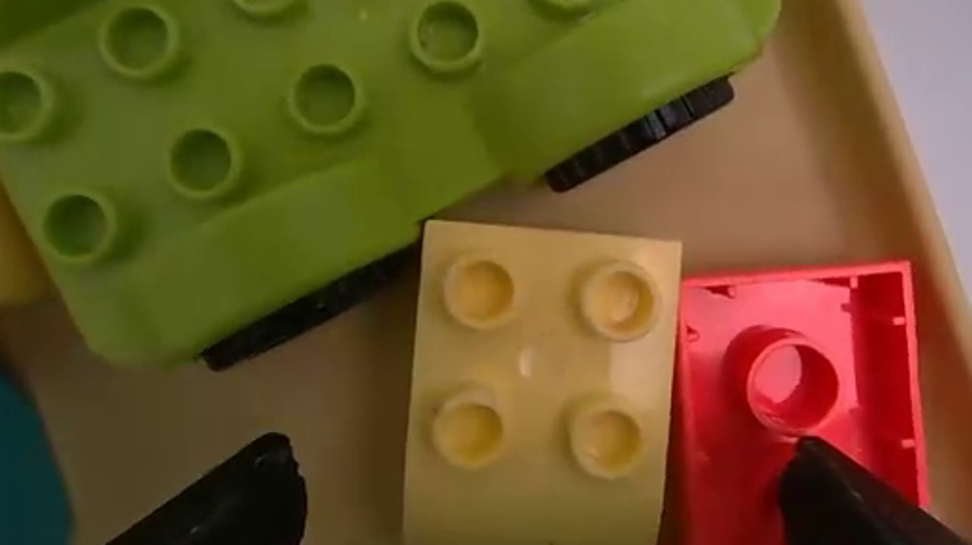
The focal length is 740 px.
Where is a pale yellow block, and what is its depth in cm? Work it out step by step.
Position in the image: (538, 438)
Opposite edges: (413, 385), (670, 406)
Apparent span = √((670 − 413)² + (406 − 385)²) = 258 px
Actual span ≈ 3.1 cm
Distance = focal length × actual span ÷ apparent span = 740 × 3.1 ÷ 258 = 8.9 cm
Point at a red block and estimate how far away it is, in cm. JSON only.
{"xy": [792, 354], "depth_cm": 10.1}
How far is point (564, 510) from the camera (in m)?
0.089
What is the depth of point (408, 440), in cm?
9.0
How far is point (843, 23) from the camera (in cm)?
10.0
